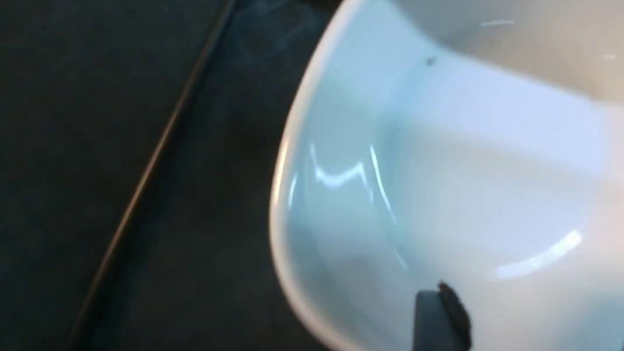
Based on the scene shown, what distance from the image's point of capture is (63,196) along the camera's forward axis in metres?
0.161

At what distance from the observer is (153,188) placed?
16.3 centimetres

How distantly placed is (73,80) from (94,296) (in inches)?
2.53

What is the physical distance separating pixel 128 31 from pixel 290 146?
6.2 centimetres

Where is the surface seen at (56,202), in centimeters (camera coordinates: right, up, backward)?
(-7.5, -0.8, -16.1)

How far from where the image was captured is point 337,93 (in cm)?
13.2

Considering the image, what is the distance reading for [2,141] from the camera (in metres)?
0.158

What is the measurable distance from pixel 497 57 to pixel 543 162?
3.5 centimetres

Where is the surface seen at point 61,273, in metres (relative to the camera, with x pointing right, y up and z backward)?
(-0.075, -0.029, -0.163)

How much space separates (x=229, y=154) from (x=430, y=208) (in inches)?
2.47

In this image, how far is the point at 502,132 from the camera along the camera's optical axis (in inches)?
5.95

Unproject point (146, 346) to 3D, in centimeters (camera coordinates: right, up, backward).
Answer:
(-5.1, -5.3, -16.7)

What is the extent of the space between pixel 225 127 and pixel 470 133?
7.3cm

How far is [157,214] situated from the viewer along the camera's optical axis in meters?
0.164

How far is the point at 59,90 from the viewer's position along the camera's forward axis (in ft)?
0.517

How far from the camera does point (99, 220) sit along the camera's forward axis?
0.163 m

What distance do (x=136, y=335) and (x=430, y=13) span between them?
12.8cm

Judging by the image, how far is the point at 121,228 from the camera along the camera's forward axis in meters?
0.163
